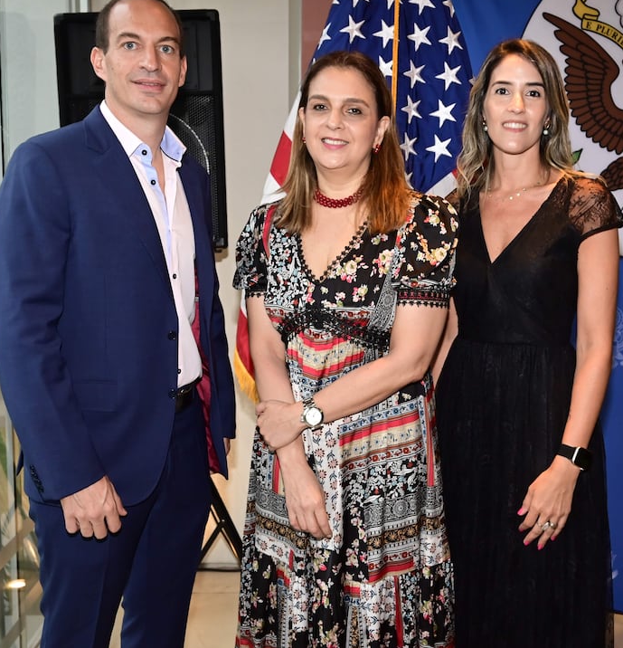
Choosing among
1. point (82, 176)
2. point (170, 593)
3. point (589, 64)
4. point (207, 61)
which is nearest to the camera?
point (82, 176)

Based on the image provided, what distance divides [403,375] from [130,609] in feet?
3.15

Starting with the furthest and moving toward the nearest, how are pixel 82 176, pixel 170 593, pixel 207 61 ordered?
pixel 207 61
pixel 170 593
pixel 82 176

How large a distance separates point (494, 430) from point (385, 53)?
1.61 m

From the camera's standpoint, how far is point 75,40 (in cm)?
247

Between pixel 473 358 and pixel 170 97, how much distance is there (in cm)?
103

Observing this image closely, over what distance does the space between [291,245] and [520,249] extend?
60 centimetres

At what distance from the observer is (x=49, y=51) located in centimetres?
285

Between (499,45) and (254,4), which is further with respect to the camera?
(254,4)

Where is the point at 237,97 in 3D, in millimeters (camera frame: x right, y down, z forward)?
(-329, -1005, 3393)

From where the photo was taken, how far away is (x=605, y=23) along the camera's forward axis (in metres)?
3.12

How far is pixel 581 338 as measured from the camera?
1968 mm

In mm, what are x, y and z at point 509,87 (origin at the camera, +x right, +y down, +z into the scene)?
(521, -622, 2015)

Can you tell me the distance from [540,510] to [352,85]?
116 cm

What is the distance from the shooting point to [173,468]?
1915mm

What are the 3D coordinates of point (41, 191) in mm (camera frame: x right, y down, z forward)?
(-565, -277, 1595)

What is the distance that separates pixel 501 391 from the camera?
2.02m

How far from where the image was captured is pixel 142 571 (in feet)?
6.39

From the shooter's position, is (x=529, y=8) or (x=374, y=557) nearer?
(x=374, y=557)

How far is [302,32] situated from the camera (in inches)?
143

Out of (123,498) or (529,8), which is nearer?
(123,498)

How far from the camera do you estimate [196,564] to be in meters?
2.08

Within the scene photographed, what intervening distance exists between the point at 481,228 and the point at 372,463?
2.33 feet
